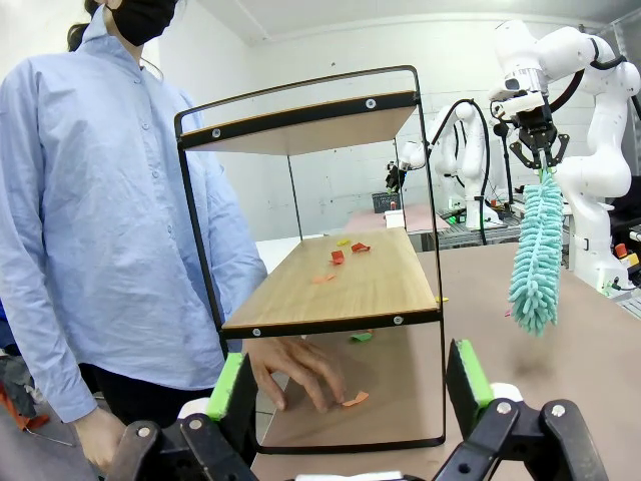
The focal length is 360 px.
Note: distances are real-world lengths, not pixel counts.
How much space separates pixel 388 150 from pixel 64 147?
3267 millimetres

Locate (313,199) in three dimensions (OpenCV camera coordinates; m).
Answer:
(-0.066, -0.451, 3.556)

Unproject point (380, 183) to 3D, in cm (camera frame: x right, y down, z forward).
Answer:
(57.6, -59.9, 345.1)

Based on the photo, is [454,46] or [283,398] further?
[454,46]

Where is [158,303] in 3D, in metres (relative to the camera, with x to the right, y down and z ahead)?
(-0.222, 0.079, 0.459)

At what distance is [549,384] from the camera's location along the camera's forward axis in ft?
1.23

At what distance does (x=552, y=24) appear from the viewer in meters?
2.85

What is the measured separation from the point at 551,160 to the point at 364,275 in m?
0.46

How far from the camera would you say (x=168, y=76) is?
6.064 feet

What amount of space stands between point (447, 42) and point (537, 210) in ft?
11.20

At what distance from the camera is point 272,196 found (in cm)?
353.1

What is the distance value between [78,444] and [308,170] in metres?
2.99

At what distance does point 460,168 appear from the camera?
191.6cm

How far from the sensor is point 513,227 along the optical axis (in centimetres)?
177.1

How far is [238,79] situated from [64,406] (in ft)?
10.31

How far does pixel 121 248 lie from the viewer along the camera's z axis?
424 mm

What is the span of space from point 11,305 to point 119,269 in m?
0.16

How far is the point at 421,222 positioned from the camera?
192.8cm

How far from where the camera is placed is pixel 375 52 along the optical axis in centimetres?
319.9

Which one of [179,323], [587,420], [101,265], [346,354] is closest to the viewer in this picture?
[587,420]

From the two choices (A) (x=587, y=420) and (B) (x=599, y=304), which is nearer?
(A) (x=587, y=420)

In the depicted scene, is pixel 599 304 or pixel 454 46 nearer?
pixel 599 304

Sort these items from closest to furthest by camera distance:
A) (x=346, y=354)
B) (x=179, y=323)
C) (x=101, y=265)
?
(x=101, y=265), (x=179, y=323), (x=346, y=354)
